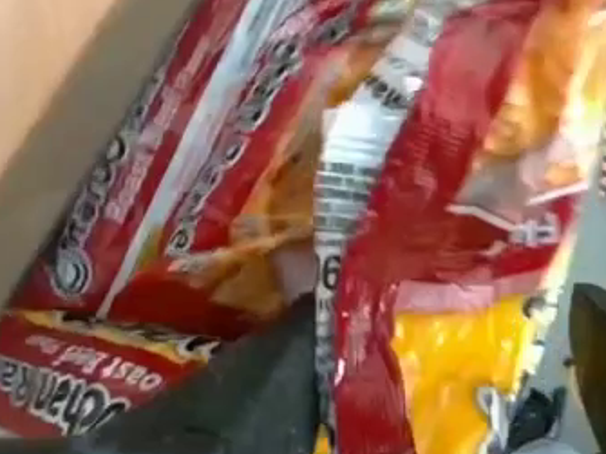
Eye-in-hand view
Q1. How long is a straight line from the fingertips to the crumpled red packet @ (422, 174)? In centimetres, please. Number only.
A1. 3.2

